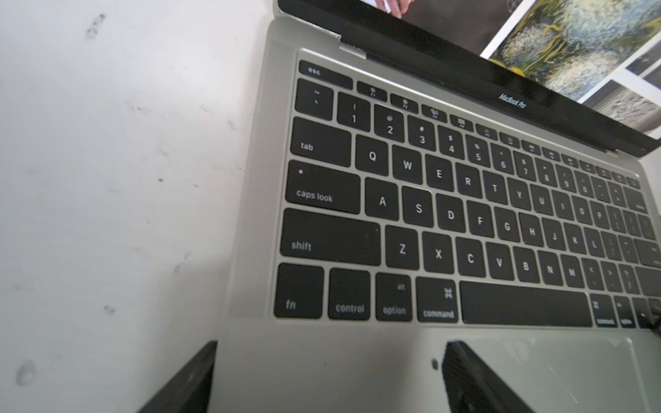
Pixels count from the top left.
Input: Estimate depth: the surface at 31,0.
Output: Approximately 3.9 inches.
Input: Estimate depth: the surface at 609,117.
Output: Approximately 7.0 inches.
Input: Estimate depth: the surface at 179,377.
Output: Approximately 3.1 inches.
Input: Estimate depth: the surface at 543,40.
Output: Approximately 5.5 inches.
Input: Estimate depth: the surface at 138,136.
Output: Approximately 4.1 inches.
